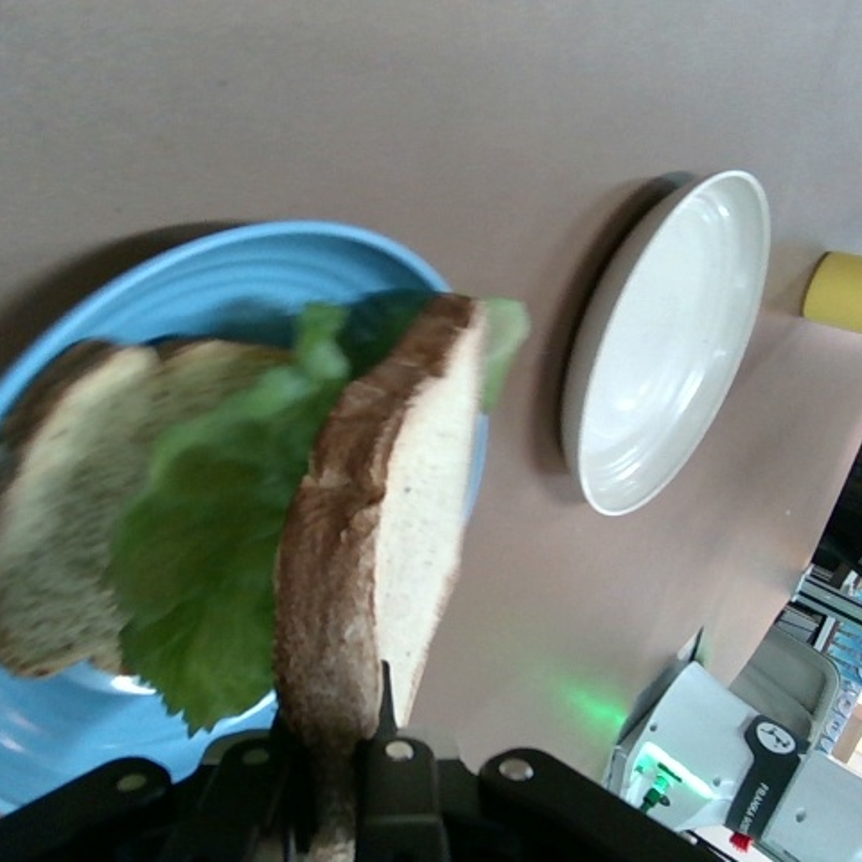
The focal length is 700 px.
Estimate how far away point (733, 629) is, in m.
1.006
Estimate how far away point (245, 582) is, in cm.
16.6
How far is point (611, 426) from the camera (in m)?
0.414
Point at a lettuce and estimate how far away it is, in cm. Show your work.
Location: (228, 539)
Edge pixels: (160, 690), (315, 305)
Size in pixels = √((315 - 160)² + (690 - 305)²) = 415 px
True size ≈ 10.8 cm
Distance from the camera = focal length · true size / size in pixels = 700 · 10.8 / 415 = 18.2 cm
